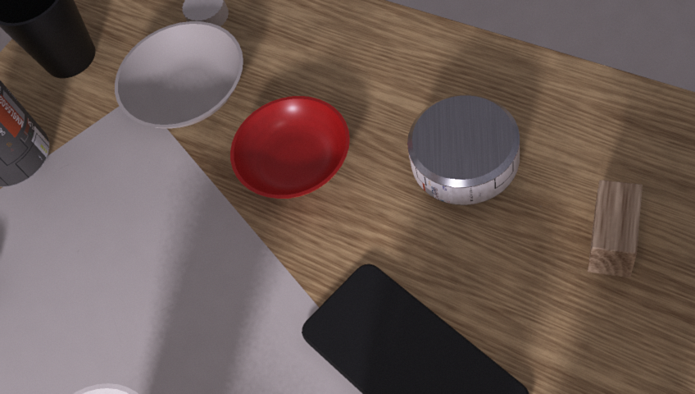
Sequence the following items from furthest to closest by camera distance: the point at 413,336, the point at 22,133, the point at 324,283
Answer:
the point at 22,133, the point at 324,283, the point at 413,336

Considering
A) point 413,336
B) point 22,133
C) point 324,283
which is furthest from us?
point 22,133

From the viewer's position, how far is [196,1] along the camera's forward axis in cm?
77.6

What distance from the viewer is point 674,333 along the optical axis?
1.828 feet

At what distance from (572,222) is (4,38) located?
66.47 inches

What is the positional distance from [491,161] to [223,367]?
0.248 meters

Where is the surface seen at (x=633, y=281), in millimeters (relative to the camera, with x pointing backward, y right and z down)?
(-581, 201, 59)

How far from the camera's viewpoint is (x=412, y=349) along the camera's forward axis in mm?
575

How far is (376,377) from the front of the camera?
569mm

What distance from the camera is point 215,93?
28.74 inches

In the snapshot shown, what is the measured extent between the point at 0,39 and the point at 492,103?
5.326 feet

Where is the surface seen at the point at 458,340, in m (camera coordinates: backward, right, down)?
(-0.573, 0.077, 0.099)

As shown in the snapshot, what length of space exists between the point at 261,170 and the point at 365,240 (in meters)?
0.110

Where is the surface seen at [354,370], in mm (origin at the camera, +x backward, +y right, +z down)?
(-575, 5, 121)

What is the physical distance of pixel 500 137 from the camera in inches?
24.35

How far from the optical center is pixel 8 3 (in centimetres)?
74.3

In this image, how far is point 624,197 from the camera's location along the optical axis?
571mm

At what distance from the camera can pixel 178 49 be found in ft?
2.476

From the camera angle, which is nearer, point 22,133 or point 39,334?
point 39,334

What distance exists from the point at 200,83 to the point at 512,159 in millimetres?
295

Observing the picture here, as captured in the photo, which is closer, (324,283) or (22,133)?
(324,283)

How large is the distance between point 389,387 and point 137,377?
0.190 meters
